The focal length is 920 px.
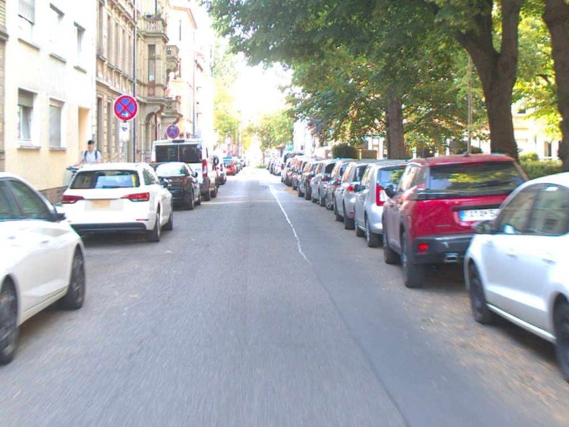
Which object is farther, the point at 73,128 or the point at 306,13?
the point at 73,128

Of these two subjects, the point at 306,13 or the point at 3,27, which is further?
the point at 306,13

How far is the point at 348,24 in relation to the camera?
2826 centimetres

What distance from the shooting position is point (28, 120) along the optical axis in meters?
25.5

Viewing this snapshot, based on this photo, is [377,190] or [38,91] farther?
[38,91]

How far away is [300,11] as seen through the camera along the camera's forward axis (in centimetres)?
2770

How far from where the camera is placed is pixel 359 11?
28.4m

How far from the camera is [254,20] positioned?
29052 mm

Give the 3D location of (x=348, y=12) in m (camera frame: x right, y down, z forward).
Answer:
(1.98, -5.89, 27.92)

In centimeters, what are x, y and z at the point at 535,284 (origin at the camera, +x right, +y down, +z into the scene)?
(202, 54, 747)

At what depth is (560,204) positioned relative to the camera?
6.96 metres

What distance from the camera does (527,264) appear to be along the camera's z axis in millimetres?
7607

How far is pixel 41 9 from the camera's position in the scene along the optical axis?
25.6m

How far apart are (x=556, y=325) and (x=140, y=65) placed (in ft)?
146

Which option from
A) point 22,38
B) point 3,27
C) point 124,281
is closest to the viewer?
point 124,281

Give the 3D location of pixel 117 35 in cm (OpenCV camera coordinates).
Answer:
(-762, -774, 4149)

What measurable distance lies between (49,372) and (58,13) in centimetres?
2340

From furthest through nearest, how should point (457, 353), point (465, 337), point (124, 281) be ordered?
point (124, 281) > point (465, 337) > point (457, 353)

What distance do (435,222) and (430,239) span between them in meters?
0.20

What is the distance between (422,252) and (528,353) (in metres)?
3.35

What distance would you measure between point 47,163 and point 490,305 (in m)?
19.9

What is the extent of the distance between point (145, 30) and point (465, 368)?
151 feet

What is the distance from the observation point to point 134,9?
46236 mm
